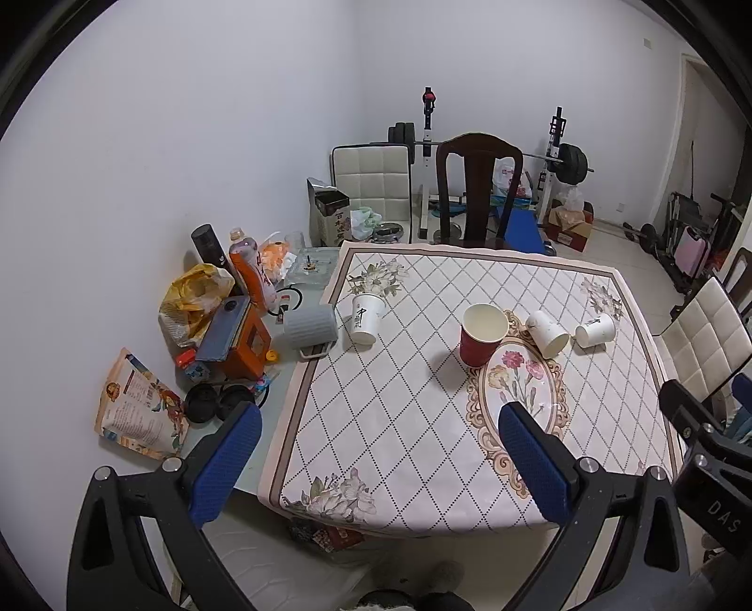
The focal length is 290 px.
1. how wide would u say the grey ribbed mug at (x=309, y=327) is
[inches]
Somewhere near 4.1 in.
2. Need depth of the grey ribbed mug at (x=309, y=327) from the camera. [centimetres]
About 55.7 cm from the camera.
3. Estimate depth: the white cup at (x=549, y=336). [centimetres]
Close to 50.4 cm.
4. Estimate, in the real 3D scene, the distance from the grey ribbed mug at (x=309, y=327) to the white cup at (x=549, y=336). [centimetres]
Best guess: 48.1 cm.
